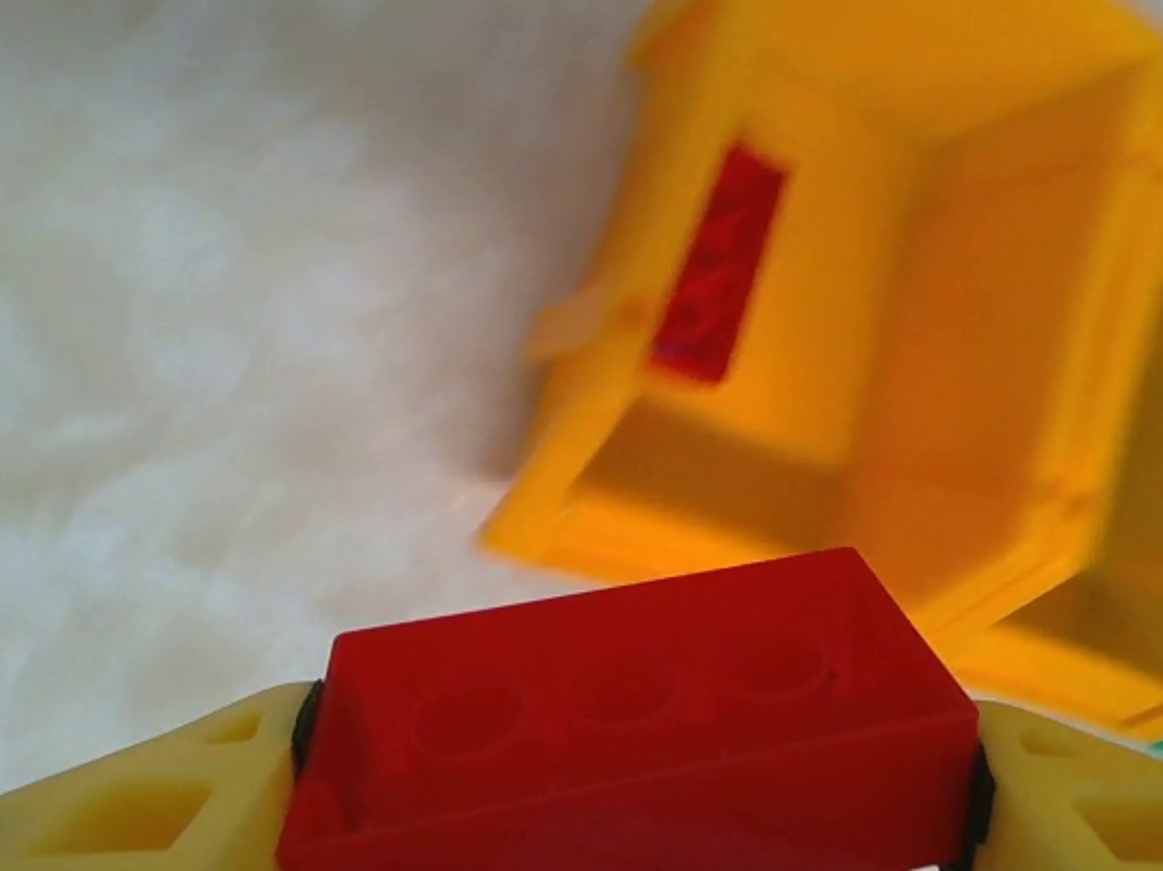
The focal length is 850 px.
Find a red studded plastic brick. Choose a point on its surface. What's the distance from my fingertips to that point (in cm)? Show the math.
Where the fingertips would meet: at (643, 747), depth ~ 9.4 cm
Red studded plastic brick: at (591, 766), depth ~ 7.7 cm
Forward = object depth - fingertip depth = 7.7 - 9.4 = -1.7 cm
Right of the fingertips ~ -0.5 cm
Down from the fingertips ~ -0.4 cm
Straight-line distance = sqrt(forward**2 + right**2 + down**2) = sqrt((-1.7)**2 + (-0.5)**2 + (-0.4)**2) = 1.8 cm
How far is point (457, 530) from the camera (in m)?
0.230
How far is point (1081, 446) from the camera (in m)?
0.208
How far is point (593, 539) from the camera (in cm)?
20.5
